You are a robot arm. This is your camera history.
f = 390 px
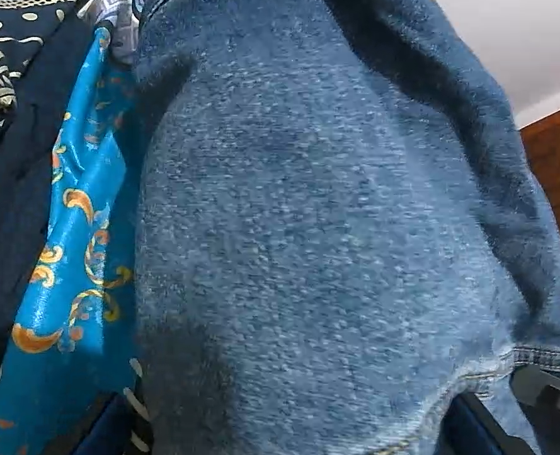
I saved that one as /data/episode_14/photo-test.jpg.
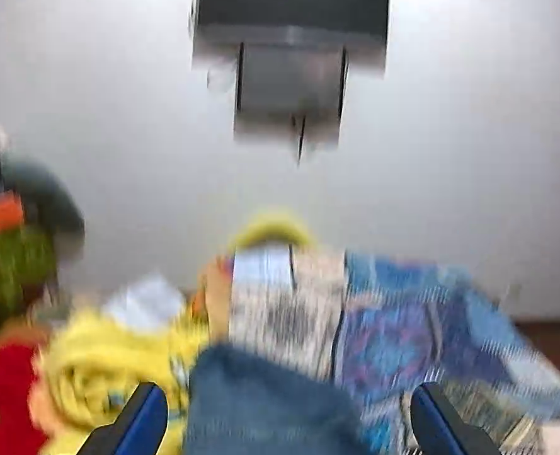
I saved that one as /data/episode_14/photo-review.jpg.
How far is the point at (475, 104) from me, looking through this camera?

Seen from the camera, the point at (475, 104) lies at a depth of 1497 mm.

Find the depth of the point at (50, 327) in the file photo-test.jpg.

The distance between the camera and the point at (50, 327) in the file photo-test.jpg comes out to 99 mm.

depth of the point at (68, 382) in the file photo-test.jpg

The estimated depth of the point at (68, 382) in the file photo-test.jpg from the camera is 100 mm.

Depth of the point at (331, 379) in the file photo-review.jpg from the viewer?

As far as I can tell, the point at (331, 379) in the file photo-review.jpg is 629 mm from the camera.

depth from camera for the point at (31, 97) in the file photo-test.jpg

The scene depth at the point at (31, 97) in the file photo-test.jpg is 121 mm.

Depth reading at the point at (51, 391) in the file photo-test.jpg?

The point at (51, 391) in the file photo-test.jpg has a depth from the camera of 95 mm.

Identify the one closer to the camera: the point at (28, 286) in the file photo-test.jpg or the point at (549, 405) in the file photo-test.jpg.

Weighing the point at (28, 286) in the file photo-test.jpg against the point at (549, 405) in the file photo-test.jpg for camera distance, the nearer is the point at (28, 286) in the file photo-test.jpg.

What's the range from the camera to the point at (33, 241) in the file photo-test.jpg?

The distance from the camera to the point at (33, 241) in the file photo-test.jpg is 105 mm.

